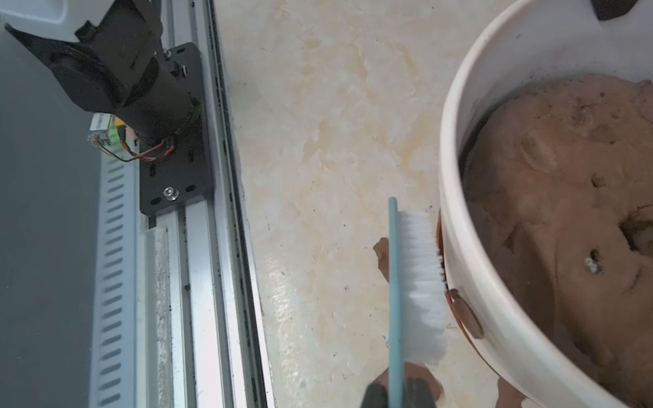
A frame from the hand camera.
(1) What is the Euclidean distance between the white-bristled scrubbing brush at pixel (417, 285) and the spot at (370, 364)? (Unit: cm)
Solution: Just about 19.9 centimetres.
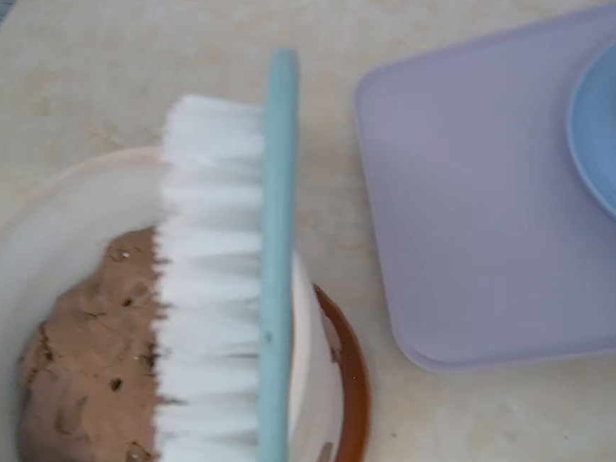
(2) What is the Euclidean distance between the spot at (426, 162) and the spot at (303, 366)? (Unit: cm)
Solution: Just about 26.5 centimetres.
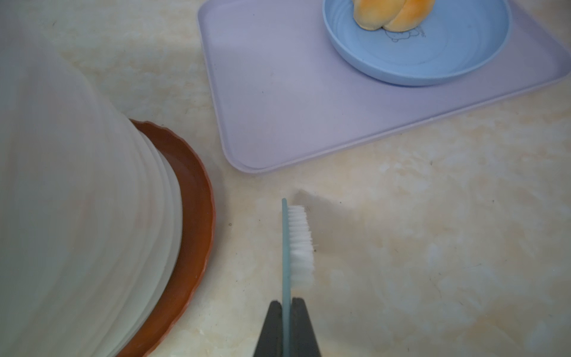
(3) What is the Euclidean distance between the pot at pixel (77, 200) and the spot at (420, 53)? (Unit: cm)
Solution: Just about 31.1 centimetres.
